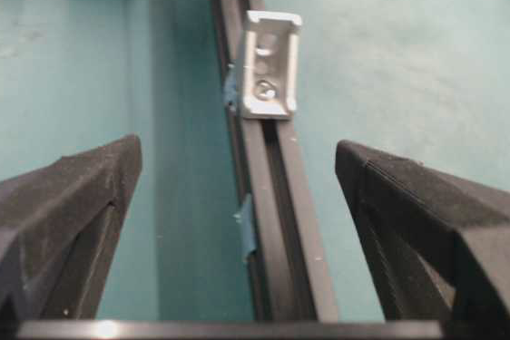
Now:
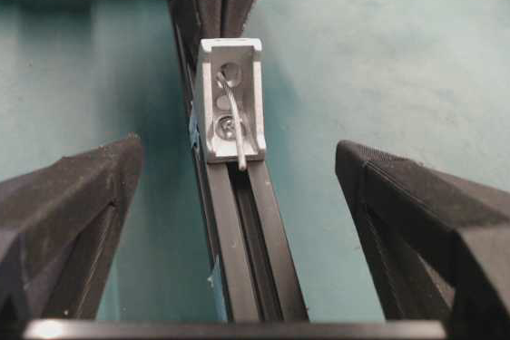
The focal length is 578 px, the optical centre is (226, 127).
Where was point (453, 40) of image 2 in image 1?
[458, 33]
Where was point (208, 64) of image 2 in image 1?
[253, 33]
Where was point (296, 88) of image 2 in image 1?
[315, 63]
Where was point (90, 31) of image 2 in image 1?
out of view
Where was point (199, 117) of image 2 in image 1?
[237, 78]
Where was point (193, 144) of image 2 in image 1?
[228, 102]
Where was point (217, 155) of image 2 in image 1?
[253, 112]
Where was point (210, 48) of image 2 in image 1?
[258, 19]
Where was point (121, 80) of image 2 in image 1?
[159, 42]
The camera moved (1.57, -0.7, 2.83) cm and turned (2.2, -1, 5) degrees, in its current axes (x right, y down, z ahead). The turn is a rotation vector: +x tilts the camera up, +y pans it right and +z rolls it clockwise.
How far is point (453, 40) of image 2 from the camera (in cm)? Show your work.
Match in image 1: (458, 33)
Lens distortion: small
With the camera's turn undone = (458, 33) rotated by (-2.2, 1, -5) degrees = (460, 35)
Disparity in x = 460 - 453 = 7 px, too small to triangulate
Depth: about 30.9 cm
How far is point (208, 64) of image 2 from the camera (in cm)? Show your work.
Match in image 1: (253, 33)
Lens distortion: small
With the camera's turn undone = (253, 33) rotated by (-2.2, 1, -5) degrees = (256, 53)
Disparity in x = 256 - 208 = 48 px
Pixels from centre = 256 - 226 = 30 px
Depth = (focal length * move right - pixels from centre * move ahead) / disparity = (578 * 1.57 - 30 * 2.83) / 48 = (907.46 - 84.9) / 48 = 822.56 / 48 = 17.1 cm
